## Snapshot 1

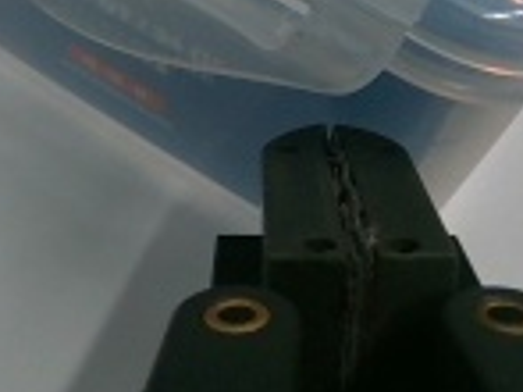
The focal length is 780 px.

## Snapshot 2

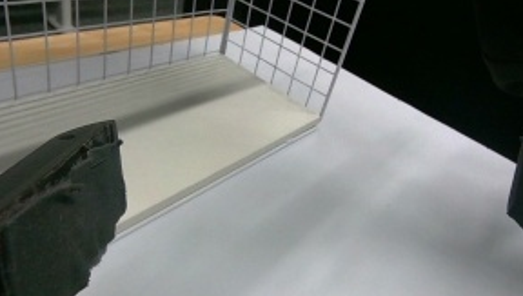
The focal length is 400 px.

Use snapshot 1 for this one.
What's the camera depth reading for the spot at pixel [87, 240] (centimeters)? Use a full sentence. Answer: The depth at the spot at pixel [87, 240] is 13.0 cm.
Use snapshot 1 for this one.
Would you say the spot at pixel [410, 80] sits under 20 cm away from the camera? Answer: yes
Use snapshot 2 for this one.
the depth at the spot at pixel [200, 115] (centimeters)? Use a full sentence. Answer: From the lens, the spot at pixel [200, 115] is about 37.2 cm away.
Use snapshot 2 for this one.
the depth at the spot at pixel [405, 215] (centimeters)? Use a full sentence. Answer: In camera coordinates, the spot at pixel [405, 215] has a depth of 34.3 cm.
